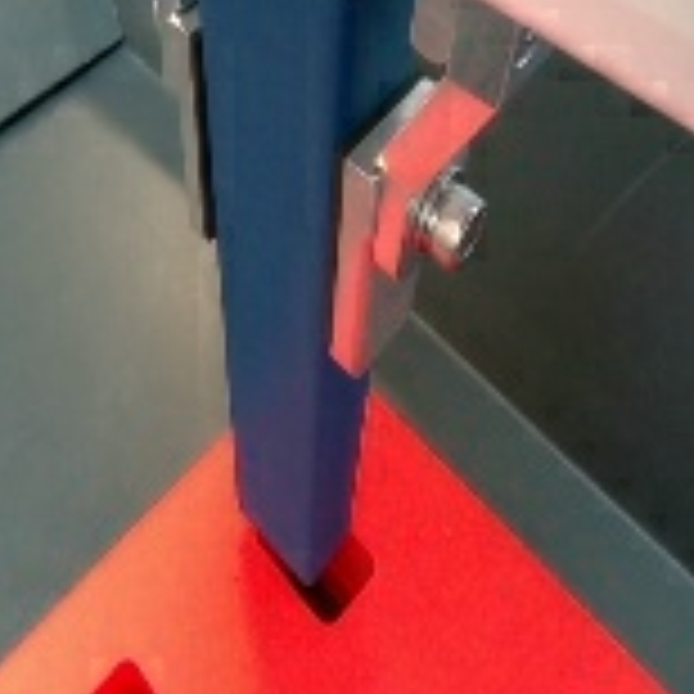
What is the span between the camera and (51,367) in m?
0.313

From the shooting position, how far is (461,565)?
0.227 m

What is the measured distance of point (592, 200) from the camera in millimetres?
269

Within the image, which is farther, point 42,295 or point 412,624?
point 42,295

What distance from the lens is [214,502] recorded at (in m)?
0.232

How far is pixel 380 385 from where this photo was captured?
318 millimetres

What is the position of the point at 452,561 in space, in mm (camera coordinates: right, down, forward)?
(33, 51, 227)

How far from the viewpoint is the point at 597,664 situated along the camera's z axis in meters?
0.214

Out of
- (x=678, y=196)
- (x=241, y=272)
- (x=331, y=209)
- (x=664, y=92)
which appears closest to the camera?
(x=664, y=92)

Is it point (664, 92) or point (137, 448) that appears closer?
point (664, 92)

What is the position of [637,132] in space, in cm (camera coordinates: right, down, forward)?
(9.7, -5.4, 25.3)

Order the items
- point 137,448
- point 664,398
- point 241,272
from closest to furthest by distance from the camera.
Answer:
1. point 241,272
2. point 664,398
3. point 137,448

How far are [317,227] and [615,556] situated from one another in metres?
0.208

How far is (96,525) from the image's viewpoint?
10.90 inches

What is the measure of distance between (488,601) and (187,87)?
5.94 inches

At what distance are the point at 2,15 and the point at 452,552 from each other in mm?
339

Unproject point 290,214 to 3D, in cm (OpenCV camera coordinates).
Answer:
(-1.0, -1.8, 12.8)

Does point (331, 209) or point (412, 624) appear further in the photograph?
point (412, 624)

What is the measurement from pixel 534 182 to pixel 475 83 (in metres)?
0.187

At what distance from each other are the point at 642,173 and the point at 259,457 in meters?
0.157

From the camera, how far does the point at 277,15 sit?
107 millimetres

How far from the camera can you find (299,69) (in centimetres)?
11.0

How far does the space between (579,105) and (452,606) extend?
5.50 inches
